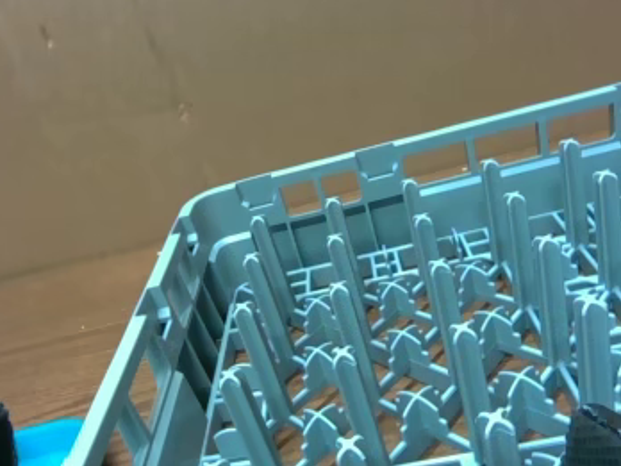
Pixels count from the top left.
What's the range from the camera to the spot at (256,156)?
a. 38 centimetres
b. 162 centimetres
c. 61 centimetres
d. 100 centimetres
c
Pick the farther one: the spot at (563,4) or the spot at (40,202).
a. the spot at (40,202)
b. the spot at (563,4)
a
Hey, which is nearer the camera, the spot at (15,457) or the spot at (504,465)?
a. the spot at (504,465)
b. the spot at (15,457)
b
The spot at (27,179) closer than 38 centimetres to the lens?
a. No
b. Yes
a
